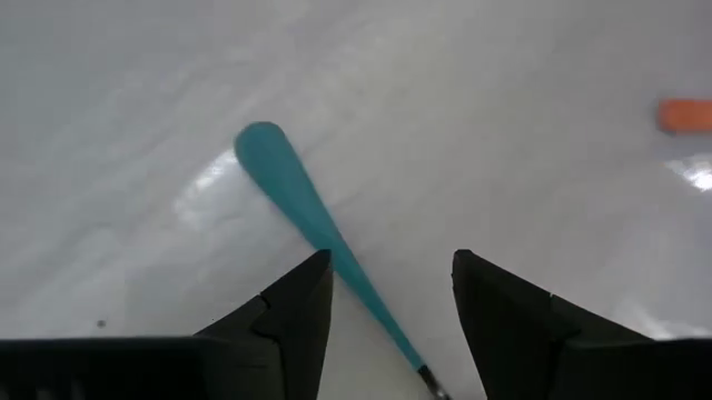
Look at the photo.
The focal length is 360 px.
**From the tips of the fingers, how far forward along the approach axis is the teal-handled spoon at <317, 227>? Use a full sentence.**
Looking down the gripper's axis, the fingertips are behind the teal-handled spoon at <317, 227> by 30 millimetres.

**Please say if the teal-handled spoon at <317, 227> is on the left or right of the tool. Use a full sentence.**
The teal-handled spoon at <317, 227> lies to the gripper's left.

